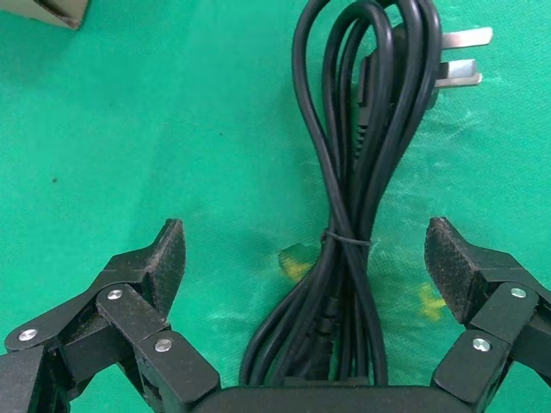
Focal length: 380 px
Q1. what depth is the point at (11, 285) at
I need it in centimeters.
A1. About 20.9cm from the camera.

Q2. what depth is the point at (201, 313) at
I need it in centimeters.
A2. About 18.7cm from the camera.

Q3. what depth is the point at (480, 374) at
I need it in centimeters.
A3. About 7.5cm from the camera.

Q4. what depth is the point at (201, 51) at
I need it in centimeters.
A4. About 18.9cm from the camera.

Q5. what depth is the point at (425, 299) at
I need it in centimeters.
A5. About 16.6cm from the camera.

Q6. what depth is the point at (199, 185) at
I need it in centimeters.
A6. About 18.8cm from the camera.

